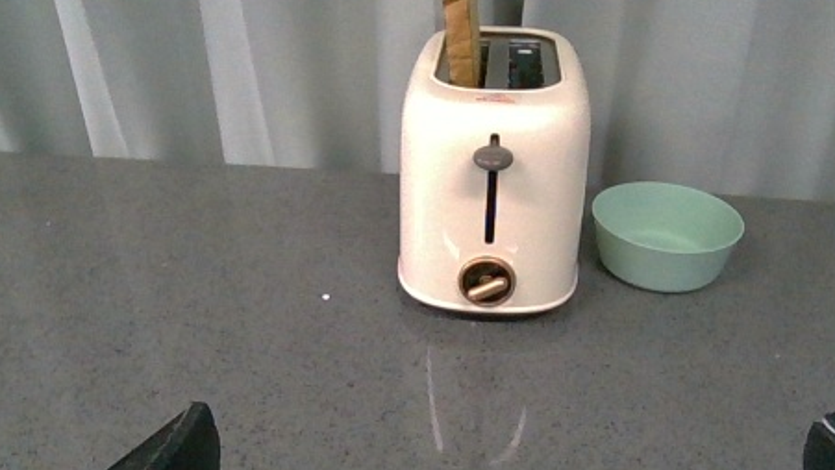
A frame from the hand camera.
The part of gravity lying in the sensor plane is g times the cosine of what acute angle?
28 deg
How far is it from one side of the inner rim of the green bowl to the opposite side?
118 mm
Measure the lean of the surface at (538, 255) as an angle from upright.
1 deg
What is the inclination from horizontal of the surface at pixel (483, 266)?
82 deg
